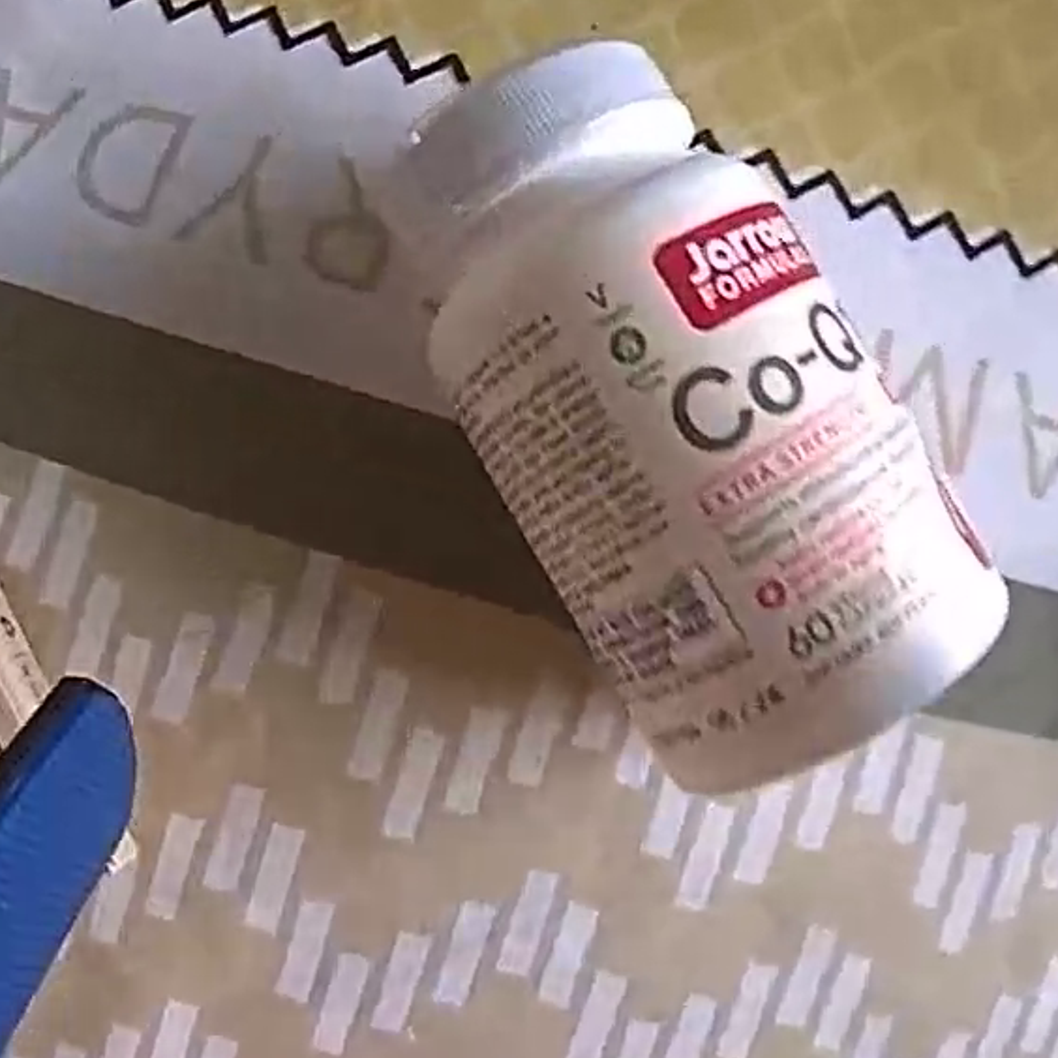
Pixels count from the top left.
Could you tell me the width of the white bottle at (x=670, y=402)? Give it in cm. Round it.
4
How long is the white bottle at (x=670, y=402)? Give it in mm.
82
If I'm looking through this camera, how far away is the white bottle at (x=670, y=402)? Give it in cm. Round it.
12
